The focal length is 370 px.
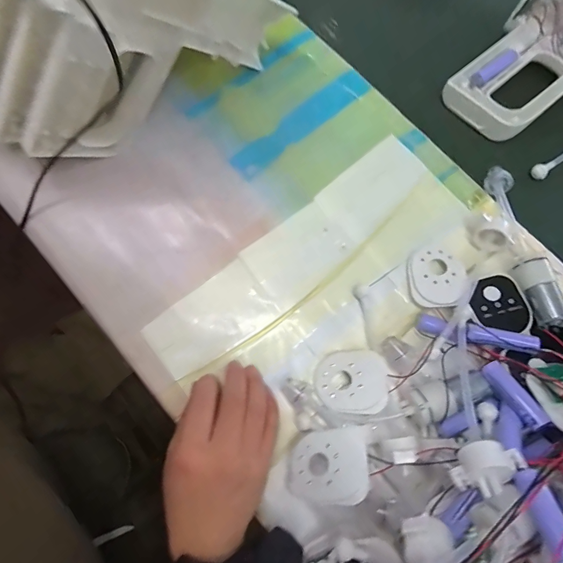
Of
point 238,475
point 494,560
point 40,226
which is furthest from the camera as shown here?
point 40,226

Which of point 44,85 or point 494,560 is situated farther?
point 44,85

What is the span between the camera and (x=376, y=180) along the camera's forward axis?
0.349m

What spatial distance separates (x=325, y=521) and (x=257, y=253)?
22.2 centimetres

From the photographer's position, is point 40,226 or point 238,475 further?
point 40,226

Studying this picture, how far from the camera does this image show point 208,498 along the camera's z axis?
242 millimetres

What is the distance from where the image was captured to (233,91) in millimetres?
374

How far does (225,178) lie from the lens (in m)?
0.349

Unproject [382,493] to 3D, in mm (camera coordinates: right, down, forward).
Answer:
(77, 161, 278)

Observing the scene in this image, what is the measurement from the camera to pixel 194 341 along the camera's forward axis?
1.013ft

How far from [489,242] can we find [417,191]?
0.256ft

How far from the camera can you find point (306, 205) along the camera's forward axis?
345 mm

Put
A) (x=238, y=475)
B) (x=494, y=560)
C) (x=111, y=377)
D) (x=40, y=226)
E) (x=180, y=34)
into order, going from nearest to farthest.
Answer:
1. (x=494, y=560)
2. (x=238, y=475)
3. (x=180, y=34)
4. (x=40, y=226)
5. (x=111, y=377)

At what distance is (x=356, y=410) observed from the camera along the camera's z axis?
282mm

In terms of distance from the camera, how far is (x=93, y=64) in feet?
0.894

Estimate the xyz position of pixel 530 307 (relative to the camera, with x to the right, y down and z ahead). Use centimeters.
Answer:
(20.8, 2.1, 30.5)

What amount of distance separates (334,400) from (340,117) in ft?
0.878

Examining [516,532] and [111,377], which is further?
[111,377]

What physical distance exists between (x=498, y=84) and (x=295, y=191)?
24.4cm

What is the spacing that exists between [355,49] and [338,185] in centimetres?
50.0

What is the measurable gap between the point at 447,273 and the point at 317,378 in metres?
0.144

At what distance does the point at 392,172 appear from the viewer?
0.351 meters

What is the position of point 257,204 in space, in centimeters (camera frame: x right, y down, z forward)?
(-2.2, -7.2, 34.4)
